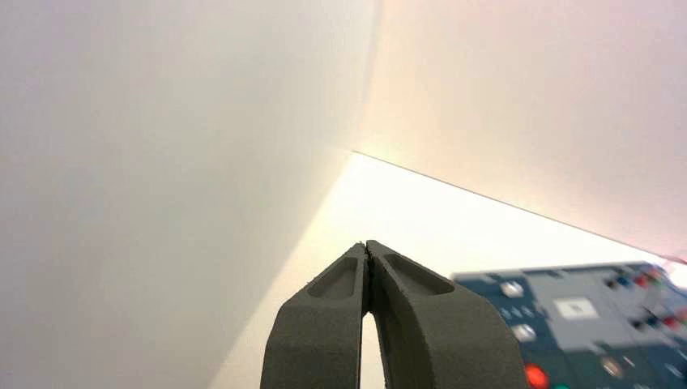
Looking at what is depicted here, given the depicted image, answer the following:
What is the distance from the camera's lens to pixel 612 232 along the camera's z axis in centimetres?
64.8

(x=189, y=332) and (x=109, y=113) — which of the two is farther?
(x=189, y=332)

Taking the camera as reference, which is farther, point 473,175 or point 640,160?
point 473,175

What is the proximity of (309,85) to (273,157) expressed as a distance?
102 millimetres

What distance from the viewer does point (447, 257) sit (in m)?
0.61

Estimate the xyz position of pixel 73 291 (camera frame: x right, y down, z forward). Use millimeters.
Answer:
(-174, 62, 224)

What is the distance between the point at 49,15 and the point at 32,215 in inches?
3.99

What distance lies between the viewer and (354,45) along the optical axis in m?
0.52

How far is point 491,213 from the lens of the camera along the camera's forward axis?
2.238 feet

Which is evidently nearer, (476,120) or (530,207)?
(476,120)

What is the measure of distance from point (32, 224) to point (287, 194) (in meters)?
0.32

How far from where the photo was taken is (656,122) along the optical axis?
0.50 metres

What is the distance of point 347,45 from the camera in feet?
1.63

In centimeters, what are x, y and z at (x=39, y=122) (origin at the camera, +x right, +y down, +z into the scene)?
(-15.2, -3.7, 17.4)

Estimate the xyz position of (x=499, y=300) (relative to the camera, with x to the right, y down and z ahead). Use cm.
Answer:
(20.6, 13.7, 45.8)

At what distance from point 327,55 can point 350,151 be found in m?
0.29

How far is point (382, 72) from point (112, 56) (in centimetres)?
49.8

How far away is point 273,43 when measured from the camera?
0.34 metres

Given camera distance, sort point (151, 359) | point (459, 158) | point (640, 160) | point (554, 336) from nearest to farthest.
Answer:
point (151, 359), point (554, 336), point (640, 160), point (459, 158)

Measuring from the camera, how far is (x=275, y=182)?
0.44 meters

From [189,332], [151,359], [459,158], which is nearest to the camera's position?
[151,359]

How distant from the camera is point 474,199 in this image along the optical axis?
2.311ft
